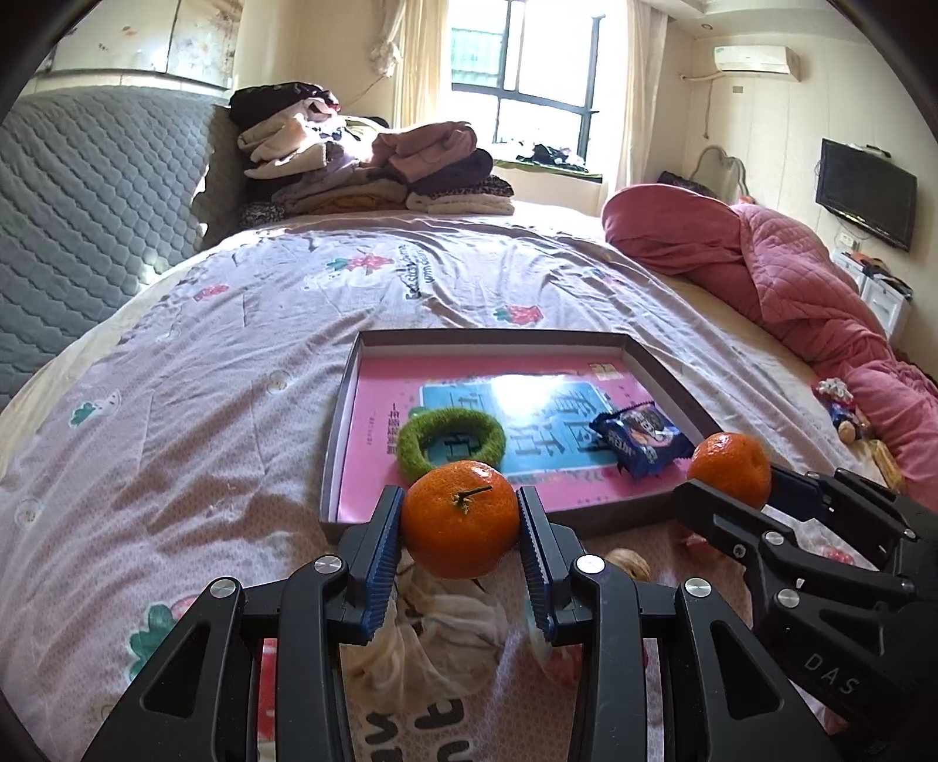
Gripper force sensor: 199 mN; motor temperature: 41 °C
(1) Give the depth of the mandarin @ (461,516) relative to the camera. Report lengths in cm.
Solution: Approx. 9.7 centimetres.
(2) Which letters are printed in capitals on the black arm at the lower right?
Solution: DAS
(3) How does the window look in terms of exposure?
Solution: The window is very bright and largely washed out by daylight.
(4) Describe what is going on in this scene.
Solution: A black gripper holds an orange fruit above a bed covered with a patterned sheet, while a second gripper holds another one at the right. A shallow tray with a green fuzzy ring and a blue packet lies on the bed. Behind it are folded clothes or bedding, a pink quilt, a bright window and a wall-mounted screen.
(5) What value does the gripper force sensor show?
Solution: The gripper force sensor shows 199 mN.
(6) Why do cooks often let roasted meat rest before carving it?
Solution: Resting helps the meat hold on to more of its juices when it is cut.
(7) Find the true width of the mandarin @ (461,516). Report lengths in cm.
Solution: Approx. 3.5 centimetres.
